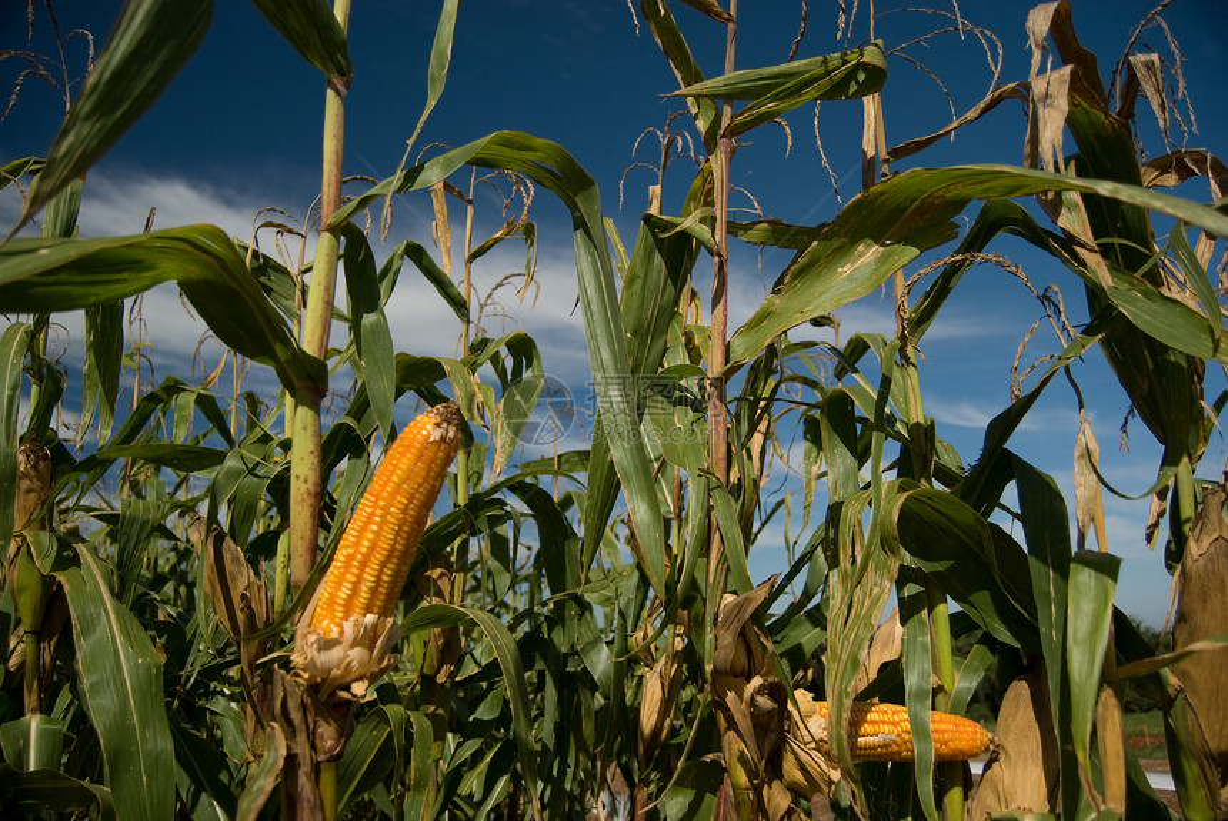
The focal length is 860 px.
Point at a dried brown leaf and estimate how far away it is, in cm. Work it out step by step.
Position in the image: (1088, 486)
Edge pixels: (1081, 409), (1101, 551)
Size in the image = √((1101 − 1081)² + (551 − 409)²) = 143 px
Real size ≈ 11.7 cm
Distance = focal length × real size ÷ size in the image = 860 × 11.7 ÷ 143 = 70.4 cm
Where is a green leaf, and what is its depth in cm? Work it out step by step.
Position in the image: (594, 309)
Edge pixels: (491, 137), (663, 588)
Size in the image = √((663 − 491)² + (588 − 137)²) = 483 px
Real size ≈ 43.4 cm
Distance = focal length × real size ÷ size in the image = 860 × 43.4 ÷ 483 = 77.3 cm
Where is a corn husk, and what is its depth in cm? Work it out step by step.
Position in the image: (346, 657)
Edge pixels: (293, 676), (400, 636)
Size in the image = √((400 − 293)² + (676 − 636)²) = 114 px
Real size ≈ 8.3 cm
Distance = focal length × real size ÷ size in the image = 860 × 8.3 ÷ 114 = 62.6 cm
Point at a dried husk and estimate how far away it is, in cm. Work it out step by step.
Position in the image: (233, 591)
Edge pixels: (197, 516), (254, 680)
Size in the image = √((254 − 197)² + (680 − 516)²) = 174 px
Real size ≈ 15.2 cm
Distance = focal length × real size ÷ size in the image = 860 × 15.2 ÷ 174 = 75.1 cm
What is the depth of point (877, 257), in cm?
77.7
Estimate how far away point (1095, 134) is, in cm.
77.9
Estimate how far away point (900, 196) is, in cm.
74.1
